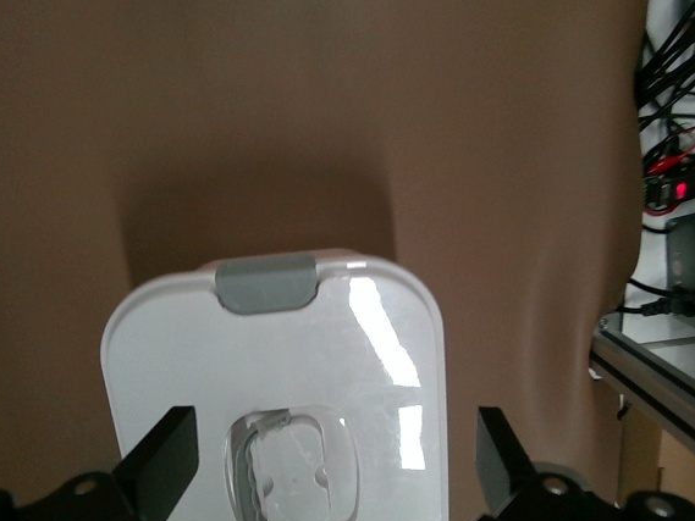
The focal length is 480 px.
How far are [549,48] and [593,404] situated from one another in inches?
14.86

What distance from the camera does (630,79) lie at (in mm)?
447

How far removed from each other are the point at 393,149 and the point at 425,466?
0.895 ft

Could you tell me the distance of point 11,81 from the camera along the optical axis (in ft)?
1.35

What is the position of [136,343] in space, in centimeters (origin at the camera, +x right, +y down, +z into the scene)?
(-13.7, 5.4, 31.3)

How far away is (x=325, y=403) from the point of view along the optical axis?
329mm

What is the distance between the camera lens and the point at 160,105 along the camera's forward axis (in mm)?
422

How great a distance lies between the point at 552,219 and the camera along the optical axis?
46.5cm

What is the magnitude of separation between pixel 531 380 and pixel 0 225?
53.6 centimetres

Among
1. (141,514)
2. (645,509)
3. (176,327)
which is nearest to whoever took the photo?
(645,509)

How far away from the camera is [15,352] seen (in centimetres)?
45.7

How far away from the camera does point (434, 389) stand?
32.8cm

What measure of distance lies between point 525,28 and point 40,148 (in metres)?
0.45

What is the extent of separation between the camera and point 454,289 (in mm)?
470

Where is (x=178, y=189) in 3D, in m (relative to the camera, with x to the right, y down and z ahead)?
(-0.153, -0.064, 0.435)

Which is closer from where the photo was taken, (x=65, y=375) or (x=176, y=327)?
(x=176, y=327)

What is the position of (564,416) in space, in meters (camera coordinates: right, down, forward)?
(0.240, 0.173, 0.510)

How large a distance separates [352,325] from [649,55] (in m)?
0.41

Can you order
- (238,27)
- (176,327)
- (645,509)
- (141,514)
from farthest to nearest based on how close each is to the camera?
(238,27) > (176,327) > (141,514) > (645,509)

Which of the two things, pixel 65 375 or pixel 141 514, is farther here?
pixel 65 375

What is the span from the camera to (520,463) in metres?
0.12

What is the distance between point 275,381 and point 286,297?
64 millimetres

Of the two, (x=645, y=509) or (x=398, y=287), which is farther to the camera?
(x=398, y=287)
